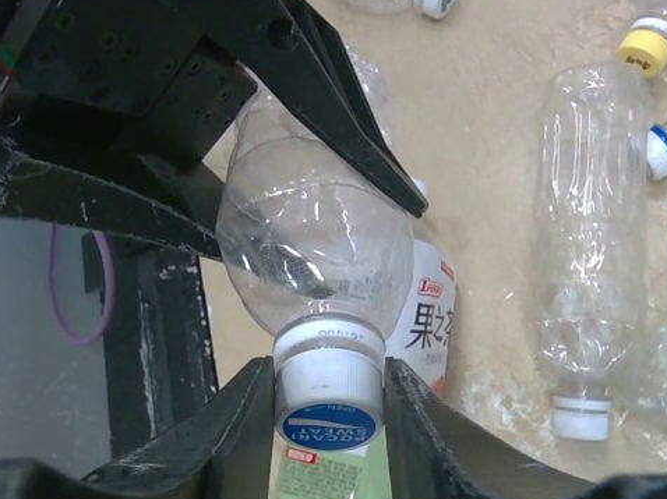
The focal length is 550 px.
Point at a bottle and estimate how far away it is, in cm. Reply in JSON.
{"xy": [590, 193], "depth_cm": 30.1}
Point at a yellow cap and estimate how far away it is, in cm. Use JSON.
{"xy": [646, 49], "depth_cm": 32.5}
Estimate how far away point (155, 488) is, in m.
0.062
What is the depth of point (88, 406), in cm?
48.7
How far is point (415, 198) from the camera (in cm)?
18.9
